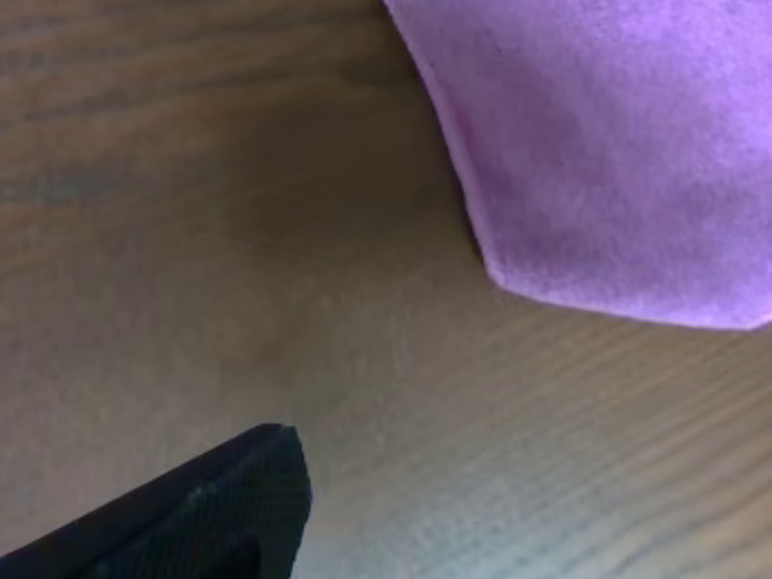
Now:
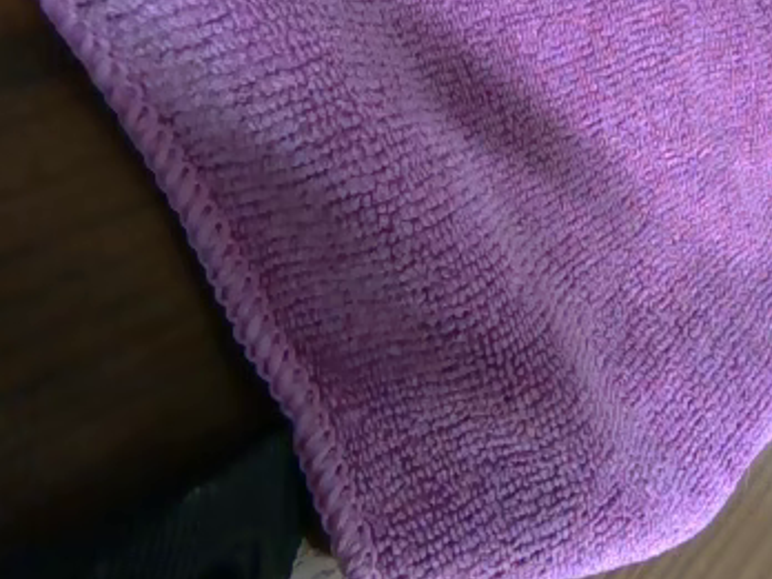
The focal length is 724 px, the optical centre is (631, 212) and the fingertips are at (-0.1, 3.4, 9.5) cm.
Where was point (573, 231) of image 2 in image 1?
[654, 134]
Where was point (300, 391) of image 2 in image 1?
[472, 182]
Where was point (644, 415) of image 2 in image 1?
[684, 236]
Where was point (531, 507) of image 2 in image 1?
[582, 256]
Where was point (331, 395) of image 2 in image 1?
[486, 188]
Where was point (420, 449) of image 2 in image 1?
[528, 221]
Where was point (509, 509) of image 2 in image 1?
[570, 255]
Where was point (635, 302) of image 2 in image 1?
[697, 180]
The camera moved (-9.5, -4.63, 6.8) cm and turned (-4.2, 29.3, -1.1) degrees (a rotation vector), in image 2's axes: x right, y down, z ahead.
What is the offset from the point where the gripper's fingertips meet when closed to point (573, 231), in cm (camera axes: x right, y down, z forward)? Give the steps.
Match in image 1: (654, 134)
Lens distortion: small
Without the rotation = (654, 134) rotated by (4.2, -29.3, 1.1) degrees = (255, 62)
Parallax in x = 255 - 573 = -318 px
Pixels from centre = 255 - 631 = -376 px
Depth = (focal length · move right - pixels from centre · move ahead) / parallax = (724 · (-9.5) - (-376) · 6.8) / (-318) = (-6878 - (-2556.8)) / (-318) = -4321.2 / (-318) = 13.6 cm
Right of the camera = (x - centre x) · depth / focal length = (573 - 631) · 13.6 / 724 = -1.1 cm
Down from the camera = (y - centre y) · depth / focal length = (231 - 212) · 13.6 / 724 = 0.4 cm
Offset = (right, down, depth) - fingertips = (-1.1, 0.4, 13.6) - (-0.1, 3.4, 9.5) = (-1.0, -3.0, 4.1) cm
If I closed now, would that point be between the fingertips? no
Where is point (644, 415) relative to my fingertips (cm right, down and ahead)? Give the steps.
Match in image 1: (684, 236)
Lens distortion: small
Without the rotation = (684, 236) rotated by (4.2, -29.3, 1.1) degrees = (291, 179)
Parallax in x = 291 - 644 = -353 px
Pixels from centre = 291 - 631 = -340 px
Depth = (focal length · move right - pixels from centre · move ahead) / parallax = (724 · (-9.5) - (-340) · 6.8) / (-353) = (-6878 - (-2312)) / (-353) = -4566 / (-353) = 12.9 cm
Right of the camera = (x - centre x) · depth / focal length = (644 - 631) · 12.9 / 724 = 0.2 cm
Down from the camera = (y - centre y) · depth / focal length = (415 - 212) · 12.9 / 724 = 3.6 cm
Offset = (right, down, depth) - fingertips = (0.2, 3.6, 12.9) - (-0.1, 3.4, 9.5) = (0.3, 0.2, 3.4) cm
If I closed now, would that point be between the fingertips? no
